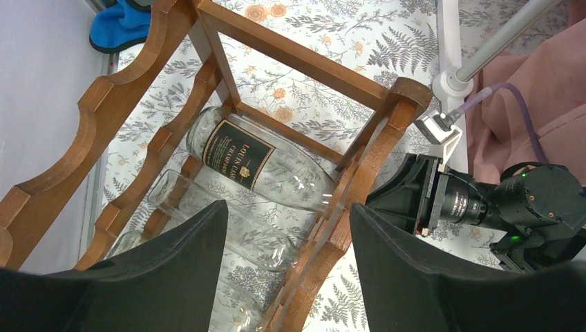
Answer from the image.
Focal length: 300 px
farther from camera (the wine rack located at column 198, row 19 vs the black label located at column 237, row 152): the black label
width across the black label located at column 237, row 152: 8cm
